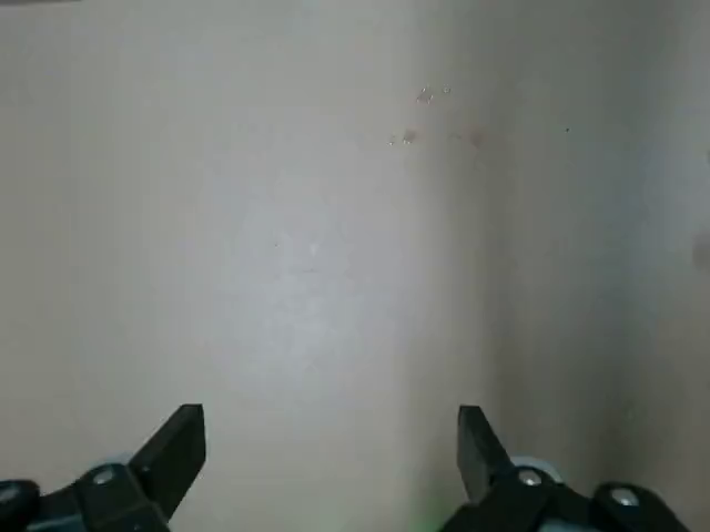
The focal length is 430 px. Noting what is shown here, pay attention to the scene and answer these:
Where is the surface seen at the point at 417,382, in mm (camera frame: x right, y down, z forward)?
(86, 157, 609)

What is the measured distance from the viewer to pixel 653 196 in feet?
1.755

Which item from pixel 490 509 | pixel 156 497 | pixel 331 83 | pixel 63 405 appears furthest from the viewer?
pixel 63 405

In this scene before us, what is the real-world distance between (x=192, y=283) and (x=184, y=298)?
2.6cm

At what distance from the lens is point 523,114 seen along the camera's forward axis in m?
0.522

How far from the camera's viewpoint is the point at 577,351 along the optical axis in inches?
23.02

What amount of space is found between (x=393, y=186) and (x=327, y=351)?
245 millimetres

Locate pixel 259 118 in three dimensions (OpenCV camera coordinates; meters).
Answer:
(-0.124, -0.195, 0.542)

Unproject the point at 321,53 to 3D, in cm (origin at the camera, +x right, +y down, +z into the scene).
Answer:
(-4.3, -26.6, 52.0)

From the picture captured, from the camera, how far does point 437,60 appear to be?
0.514m

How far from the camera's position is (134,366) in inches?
24.85

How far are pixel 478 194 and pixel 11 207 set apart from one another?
2.071ft

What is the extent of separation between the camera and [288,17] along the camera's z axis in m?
0.513

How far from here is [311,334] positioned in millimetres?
603

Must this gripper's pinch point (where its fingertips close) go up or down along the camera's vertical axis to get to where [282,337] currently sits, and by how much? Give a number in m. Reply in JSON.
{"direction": "down", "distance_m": 0.041}

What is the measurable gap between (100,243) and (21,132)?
17.1 cm

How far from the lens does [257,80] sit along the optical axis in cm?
53.1

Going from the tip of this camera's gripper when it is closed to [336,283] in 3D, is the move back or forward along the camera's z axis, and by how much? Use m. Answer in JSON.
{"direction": "forward", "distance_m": 0.428}

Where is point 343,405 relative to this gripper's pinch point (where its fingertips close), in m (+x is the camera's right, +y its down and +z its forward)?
(-0.011, 0.142, 0.467)

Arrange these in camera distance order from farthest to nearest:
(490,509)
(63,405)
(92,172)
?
(63,405), (92,172), (490,509)

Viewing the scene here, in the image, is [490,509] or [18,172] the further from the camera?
[18,172]

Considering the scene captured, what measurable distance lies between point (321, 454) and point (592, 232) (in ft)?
1.618

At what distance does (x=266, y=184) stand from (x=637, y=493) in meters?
0.528

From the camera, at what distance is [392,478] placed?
25.45 inches

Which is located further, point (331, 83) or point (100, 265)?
point (100, 265)

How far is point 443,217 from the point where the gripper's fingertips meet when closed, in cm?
43.5
